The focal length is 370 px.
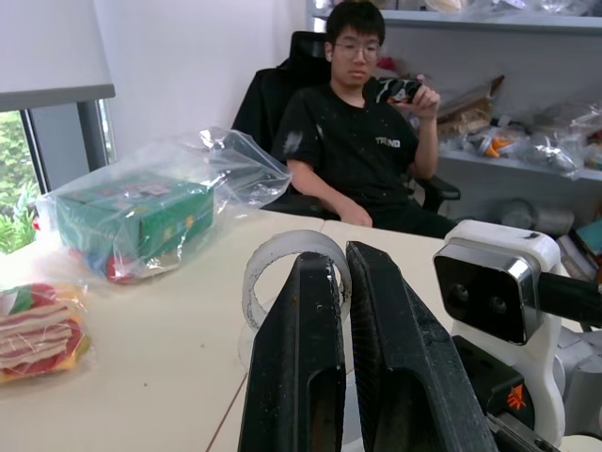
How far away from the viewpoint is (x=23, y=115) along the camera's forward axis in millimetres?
854

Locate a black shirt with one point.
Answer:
(362, 140)

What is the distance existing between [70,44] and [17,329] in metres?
0.654

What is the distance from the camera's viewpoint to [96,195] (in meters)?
0.481

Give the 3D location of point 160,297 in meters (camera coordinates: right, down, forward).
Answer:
(-0.170, 0.081, 0.445)

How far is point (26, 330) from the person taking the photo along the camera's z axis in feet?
1.100

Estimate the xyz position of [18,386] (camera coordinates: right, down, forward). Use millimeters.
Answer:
(-243, 135, 315)

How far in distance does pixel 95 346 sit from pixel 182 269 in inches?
6.04

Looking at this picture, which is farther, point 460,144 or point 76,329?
point 460,144

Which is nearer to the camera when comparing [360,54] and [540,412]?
[540,412]

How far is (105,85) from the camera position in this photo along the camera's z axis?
2.726 ft

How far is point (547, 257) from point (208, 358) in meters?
0.313

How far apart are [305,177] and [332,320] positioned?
100.6 centimetres

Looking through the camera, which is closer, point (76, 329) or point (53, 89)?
point (76, 329)

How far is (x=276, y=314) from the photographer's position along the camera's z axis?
71mm

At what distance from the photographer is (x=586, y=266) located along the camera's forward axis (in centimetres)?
132.3

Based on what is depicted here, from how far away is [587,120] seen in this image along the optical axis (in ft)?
4.298

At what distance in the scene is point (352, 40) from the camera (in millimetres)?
975
